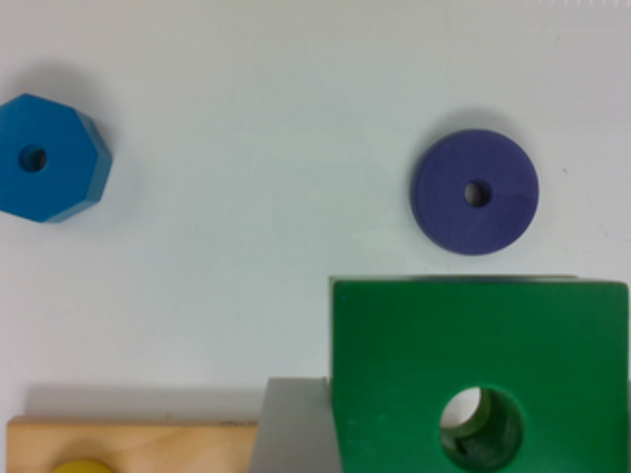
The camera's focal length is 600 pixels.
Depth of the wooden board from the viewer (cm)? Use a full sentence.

The photo places the wooden board at a depth of 36 cm.

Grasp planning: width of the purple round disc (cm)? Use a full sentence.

For the purple round disc, the width is 8 cm.

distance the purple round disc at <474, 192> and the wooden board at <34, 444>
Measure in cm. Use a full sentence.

The estimated distance from the wooden board at <34, 444> to the purple round disc at <474, 192> is 31 cm.

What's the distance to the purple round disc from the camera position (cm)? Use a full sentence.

Relative to the camera, the purple round disc sits at a depth of 38 cm.

